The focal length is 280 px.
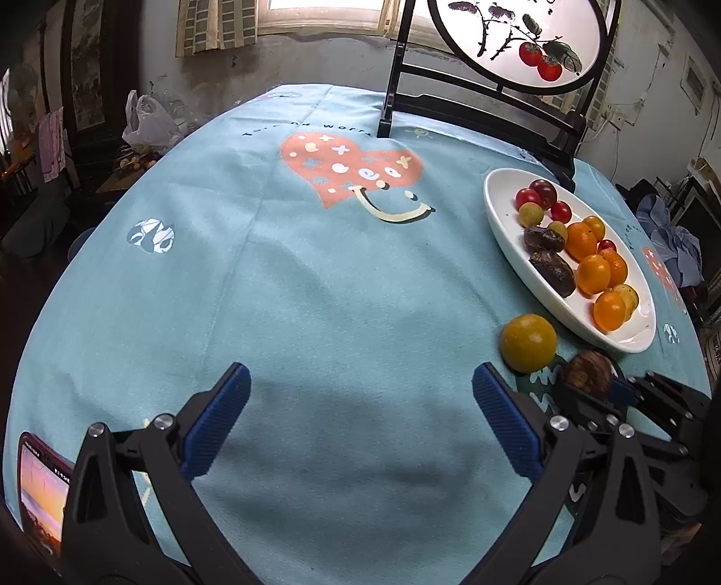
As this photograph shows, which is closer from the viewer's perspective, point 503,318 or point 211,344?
point 211,344

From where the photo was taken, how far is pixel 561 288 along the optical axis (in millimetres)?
180

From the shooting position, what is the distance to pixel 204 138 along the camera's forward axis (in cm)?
27.0

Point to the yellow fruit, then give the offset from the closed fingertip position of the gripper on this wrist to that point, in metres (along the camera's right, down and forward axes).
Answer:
(528, 343), offset (0.102, 0.000, 0.012)

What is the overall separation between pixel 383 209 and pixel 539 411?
0.657 ft

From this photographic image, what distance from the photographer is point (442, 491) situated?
11.0 centimetres

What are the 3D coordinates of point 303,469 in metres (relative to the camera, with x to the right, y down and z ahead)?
(-0.028, 0.090, 0.111)

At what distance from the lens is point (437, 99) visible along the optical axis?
1.184ft

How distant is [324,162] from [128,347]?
0.241m

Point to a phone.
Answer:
(43, 486)

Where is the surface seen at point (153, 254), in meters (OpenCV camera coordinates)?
(-0.157, -0.024, 0.167)

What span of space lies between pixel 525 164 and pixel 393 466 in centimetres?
48.7

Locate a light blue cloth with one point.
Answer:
(316, 293)

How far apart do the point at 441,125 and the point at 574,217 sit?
0.926 ft

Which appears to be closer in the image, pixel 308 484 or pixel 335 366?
pixel 308 484

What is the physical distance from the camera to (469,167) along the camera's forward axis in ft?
1.031

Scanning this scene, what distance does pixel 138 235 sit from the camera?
17.3cm

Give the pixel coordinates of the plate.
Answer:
[505, 225]

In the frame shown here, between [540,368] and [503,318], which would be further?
[503,318]

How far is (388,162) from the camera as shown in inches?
11.40

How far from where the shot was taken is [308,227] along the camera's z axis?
0.678 ft
